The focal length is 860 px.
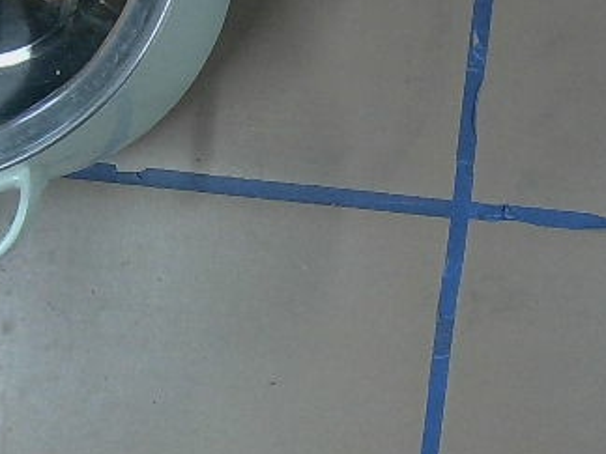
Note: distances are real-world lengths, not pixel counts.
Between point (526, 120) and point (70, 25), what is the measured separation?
0.240m

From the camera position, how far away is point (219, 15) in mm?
417

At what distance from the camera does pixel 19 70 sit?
429 millimetres

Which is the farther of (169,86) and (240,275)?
(240,275)

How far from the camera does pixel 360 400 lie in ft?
1.601

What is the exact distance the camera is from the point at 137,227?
0.481 metres

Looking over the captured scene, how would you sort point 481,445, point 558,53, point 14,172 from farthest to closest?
point 481,445 → point 558,53 → point 14,172

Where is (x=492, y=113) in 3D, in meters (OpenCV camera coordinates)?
(0.103, -0.062, 0.464)

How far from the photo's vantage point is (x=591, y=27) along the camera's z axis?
17.91 inches

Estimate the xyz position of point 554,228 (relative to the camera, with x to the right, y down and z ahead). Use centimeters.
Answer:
(13.9, 0.1, 47.0)

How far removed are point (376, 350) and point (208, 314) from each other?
3.77 inches

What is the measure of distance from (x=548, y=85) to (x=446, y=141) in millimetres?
63

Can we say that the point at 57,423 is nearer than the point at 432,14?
No

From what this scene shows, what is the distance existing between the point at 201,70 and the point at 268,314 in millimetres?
139

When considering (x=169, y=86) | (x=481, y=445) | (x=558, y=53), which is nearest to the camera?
(x=169, y=86)

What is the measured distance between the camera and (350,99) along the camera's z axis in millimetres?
467

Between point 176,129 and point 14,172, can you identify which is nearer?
point 14,172

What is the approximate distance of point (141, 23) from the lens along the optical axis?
1.116ft

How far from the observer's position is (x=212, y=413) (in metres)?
0.493

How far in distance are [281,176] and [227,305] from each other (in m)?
0.078

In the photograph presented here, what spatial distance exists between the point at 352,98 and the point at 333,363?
5.83 inches

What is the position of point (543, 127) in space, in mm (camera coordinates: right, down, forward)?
(131, -54, 463)

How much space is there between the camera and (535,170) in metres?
0.467
